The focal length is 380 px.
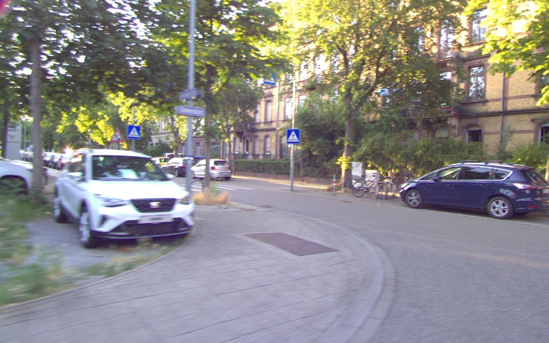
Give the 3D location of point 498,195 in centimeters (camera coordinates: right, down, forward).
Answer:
(686, 70, 1181)

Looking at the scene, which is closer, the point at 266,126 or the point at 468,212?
the point at 468,212

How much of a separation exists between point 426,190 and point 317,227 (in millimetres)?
6410

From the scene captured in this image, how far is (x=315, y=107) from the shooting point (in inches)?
1001

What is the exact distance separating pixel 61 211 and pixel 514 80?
2405 cm

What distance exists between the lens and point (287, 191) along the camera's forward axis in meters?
17.8

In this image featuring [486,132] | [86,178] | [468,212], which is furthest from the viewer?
[486,132]

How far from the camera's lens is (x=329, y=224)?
364 inches

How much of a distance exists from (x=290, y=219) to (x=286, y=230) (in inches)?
54.7

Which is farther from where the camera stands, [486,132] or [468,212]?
[486,132]

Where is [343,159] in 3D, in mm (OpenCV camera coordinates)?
(3496, -579, 19408)

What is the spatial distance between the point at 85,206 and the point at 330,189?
14.2 meters

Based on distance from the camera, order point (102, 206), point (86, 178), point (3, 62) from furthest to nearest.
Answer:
point (3, 62)
point (86, 178)
point (102, 206)

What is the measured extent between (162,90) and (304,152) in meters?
16.8

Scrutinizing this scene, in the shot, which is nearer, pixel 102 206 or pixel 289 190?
pixel 102 206

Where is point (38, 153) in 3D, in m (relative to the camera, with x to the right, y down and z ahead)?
(-5.78, -0.42, 9.15)

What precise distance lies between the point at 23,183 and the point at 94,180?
612 cm

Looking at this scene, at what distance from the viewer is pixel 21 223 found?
21.2 feet

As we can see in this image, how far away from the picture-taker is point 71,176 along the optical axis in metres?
6.37

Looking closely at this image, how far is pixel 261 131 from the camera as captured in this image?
41607mm

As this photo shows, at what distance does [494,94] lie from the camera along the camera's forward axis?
2328 centimetres

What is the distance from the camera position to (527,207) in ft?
37.7

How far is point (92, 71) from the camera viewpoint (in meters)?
10.0
